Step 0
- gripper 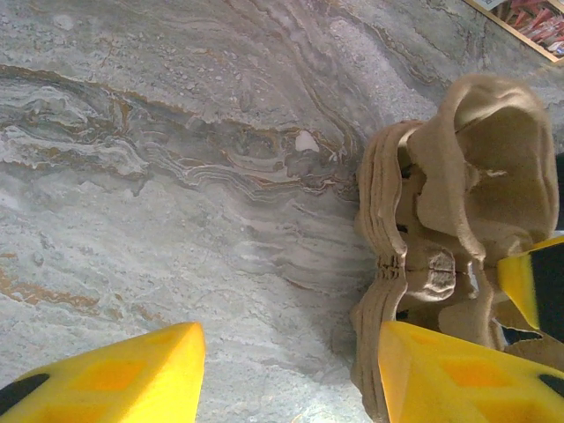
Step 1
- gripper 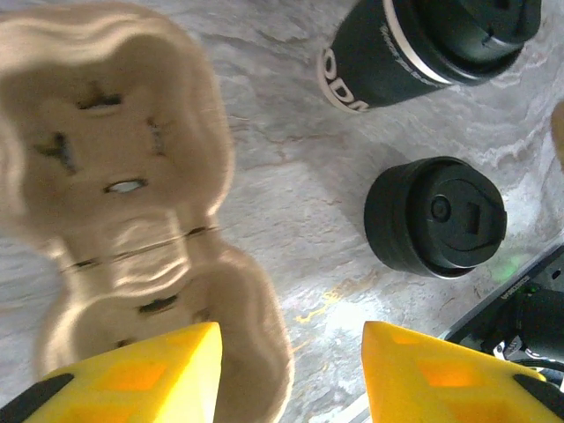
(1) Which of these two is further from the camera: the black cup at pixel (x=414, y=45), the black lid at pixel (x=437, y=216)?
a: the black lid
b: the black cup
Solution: a
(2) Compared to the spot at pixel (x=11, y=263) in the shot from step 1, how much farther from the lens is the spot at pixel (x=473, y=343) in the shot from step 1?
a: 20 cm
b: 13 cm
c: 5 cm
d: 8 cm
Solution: b
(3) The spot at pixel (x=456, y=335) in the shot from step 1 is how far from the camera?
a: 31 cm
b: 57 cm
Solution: a
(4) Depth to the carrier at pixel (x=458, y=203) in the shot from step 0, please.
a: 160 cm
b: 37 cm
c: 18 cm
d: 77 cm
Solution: c
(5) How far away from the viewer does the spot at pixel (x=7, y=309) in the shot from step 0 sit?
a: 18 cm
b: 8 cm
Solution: a
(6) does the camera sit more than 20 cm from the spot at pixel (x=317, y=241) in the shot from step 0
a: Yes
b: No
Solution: a
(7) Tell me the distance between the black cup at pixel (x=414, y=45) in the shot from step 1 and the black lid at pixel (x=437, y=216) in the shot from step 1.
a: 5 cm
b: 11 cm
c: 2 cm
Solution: b
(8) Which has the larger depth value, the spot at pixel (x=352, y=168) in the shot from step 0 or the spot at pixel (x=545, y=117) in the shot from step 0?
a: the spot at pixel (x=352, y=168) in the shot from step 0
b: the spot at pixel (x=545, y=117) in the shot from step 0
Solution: a
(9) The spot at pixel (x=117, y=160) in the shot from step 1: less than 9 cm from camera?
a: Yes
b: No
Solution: b
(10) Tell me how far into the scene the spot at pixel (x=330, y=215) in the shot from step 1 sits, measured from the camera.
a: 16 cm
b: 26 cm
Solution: b
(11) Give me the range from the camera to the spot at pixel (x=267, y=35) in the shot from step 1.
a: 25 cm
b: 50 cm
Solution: a
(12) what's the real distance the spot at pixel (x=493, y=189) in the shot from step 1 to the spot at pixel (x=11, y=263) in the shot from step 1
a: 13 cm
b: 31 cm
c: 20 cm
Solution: b
